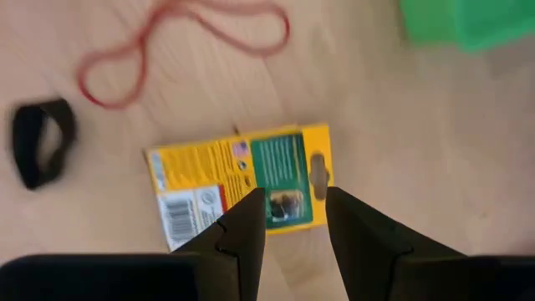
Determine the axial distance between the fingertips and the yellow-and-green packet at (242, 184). About 6.5 cm
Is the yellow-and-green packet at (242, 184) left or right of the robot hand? Left
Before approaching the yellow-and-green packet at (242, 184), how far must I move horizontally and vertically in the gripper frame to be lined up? 2.8 cm to the left / 2.8 cm down
